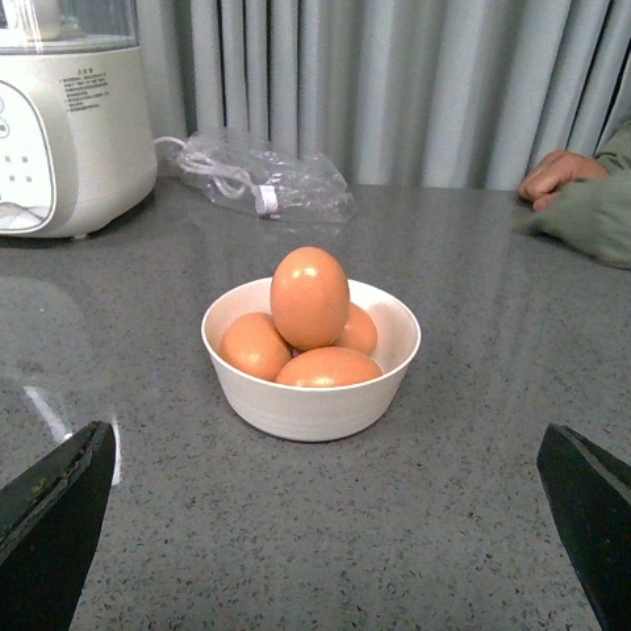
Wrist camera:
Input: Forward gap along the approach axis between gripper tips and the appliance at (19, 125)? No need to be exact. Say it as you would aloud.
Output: thirty-six centimetres
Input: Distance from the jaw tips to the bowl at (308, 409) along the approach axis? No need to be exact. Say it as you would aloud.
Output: twelve centimetres
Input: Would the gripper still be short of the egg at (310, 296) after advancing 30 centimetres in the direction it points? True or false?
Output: false
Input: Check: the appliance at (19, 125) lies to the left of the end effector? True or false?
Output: true
